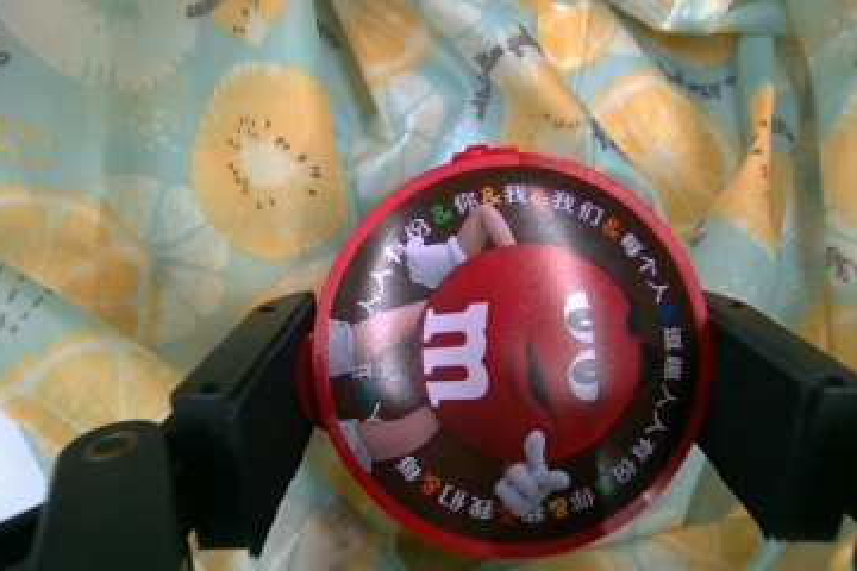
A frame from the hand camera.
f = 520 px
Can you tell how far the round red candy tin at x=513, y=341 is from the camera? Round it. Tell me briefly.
About 3 inches.
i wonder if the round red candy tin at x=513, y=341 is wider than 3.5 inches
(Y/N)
N
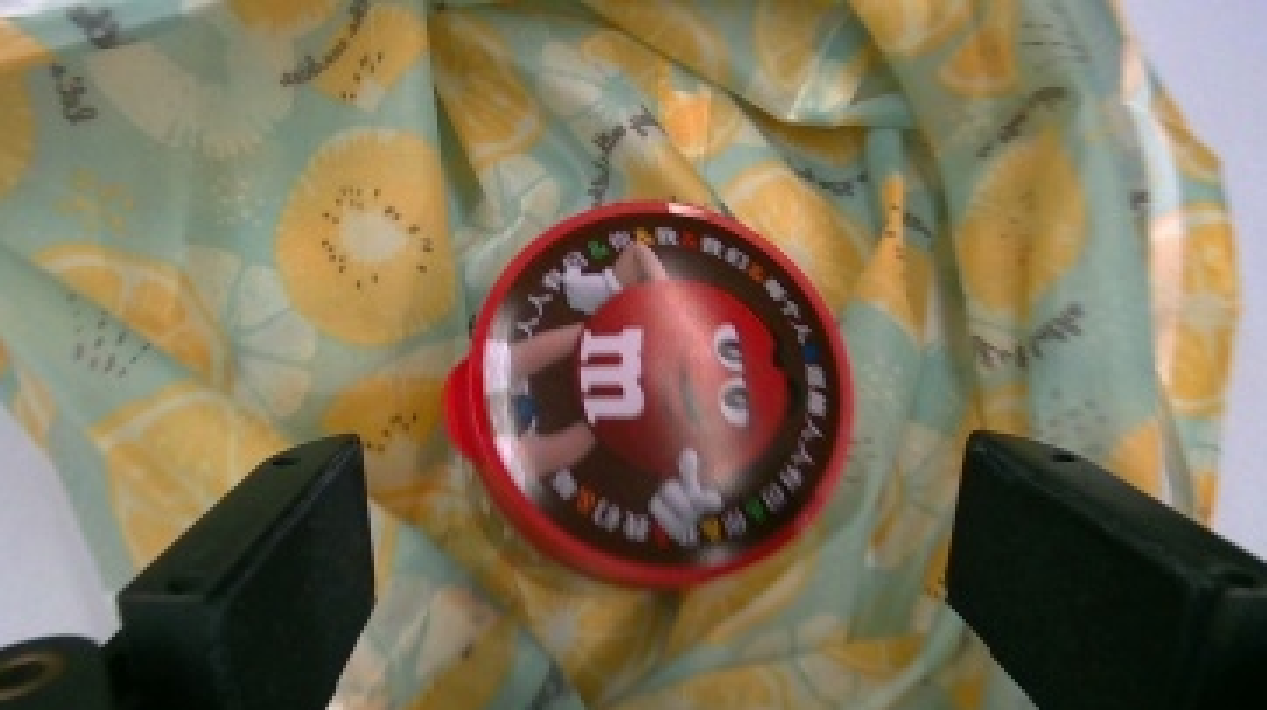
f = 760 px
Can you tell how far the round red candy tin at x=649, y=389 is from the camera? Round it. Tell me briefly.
About 5 inches.
